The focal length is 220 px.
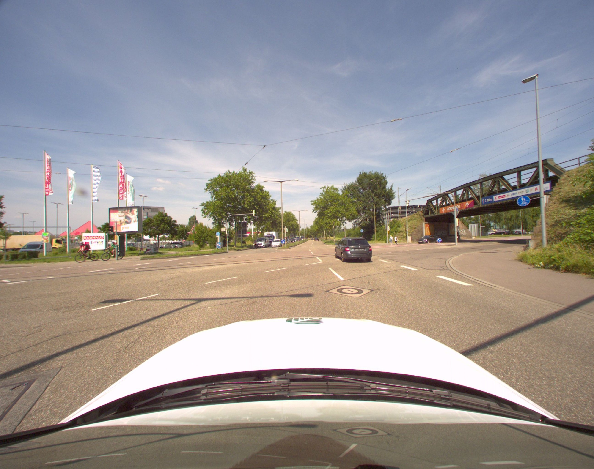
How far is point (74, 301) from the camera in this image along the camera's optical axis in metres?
5.73

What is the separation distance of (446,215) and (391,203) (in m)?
15.6

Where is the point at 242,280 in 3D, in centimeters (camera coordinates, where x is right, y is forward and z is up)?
(-211, 804, -169)

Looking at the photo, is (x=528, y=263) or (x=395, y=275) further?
(x=528, y=263)

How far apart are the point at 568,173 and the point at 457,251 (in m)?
10.7

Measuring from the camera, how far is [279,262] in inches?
542

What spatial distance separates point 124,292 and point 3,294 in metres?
3.96

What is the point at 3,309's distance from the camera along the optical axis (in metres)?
5.16

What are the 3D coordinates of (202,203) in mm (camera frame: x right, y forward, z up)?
(-16100, 36223, 4800)

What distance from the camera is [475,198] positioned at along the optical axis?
106ft

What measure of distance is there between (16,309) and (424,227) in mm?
51616

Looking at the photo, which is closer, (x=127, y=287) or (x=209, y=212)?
(x=127, y=287)

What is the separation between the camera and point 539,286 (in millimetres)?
6100

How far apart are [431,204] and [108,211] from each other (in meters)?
51.6

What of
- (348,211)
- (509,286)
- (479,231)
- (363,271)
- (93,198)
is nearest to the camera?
(509,286)

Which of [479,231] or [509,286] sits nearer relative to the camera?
[509,286]

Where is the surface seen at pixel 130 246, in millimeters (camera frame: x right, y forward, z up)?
(-26686, 34668, -2141)

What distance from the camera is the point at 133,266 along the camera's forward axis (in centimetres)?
1431

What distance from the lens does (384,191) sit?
52.9 m

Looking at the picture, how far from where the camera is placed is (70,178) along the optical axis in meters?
30.6

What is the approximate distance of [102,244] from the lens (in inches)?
1065

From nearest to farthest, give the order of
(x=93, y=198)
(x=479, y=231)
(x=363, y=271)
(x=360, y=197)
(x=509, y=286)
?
(x=509, y=286)
(x=363, y=271)
(x=93, y=198)
(x=360, y=197)
(x=479, y=231)

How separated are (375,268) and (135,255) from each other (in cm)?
2653
